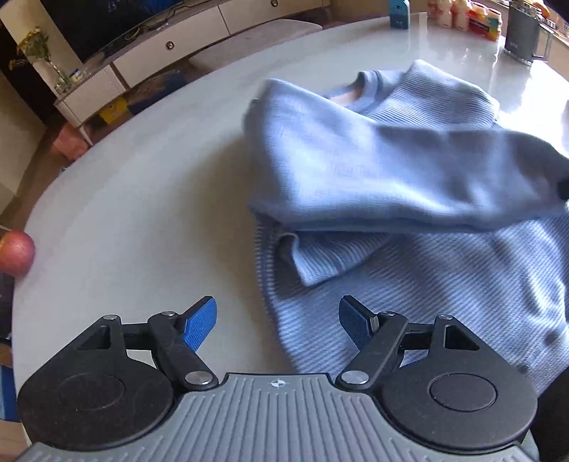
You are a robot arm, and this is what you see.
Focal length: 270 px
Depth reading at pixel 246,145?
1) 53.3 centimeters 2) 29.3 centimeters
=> 2
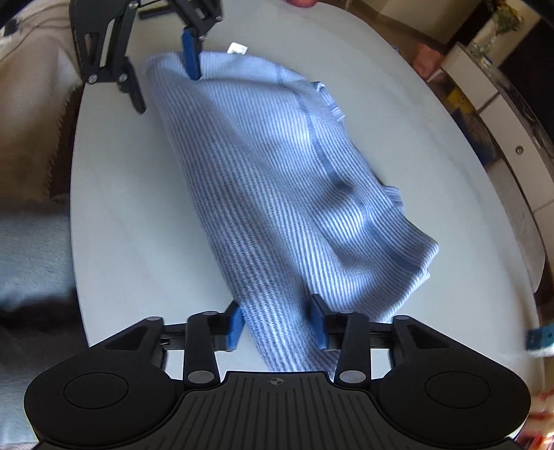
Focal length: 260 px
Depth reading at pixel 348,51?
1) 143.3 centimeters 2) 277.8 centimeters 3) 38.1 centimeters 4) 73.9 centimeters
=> 3
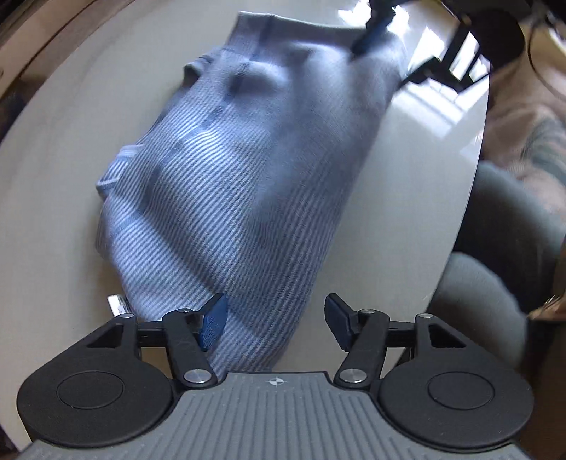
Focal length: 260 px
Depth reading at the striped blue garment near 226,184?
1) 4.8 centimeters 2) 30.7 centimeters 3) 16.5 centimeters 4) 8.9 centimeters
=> 3
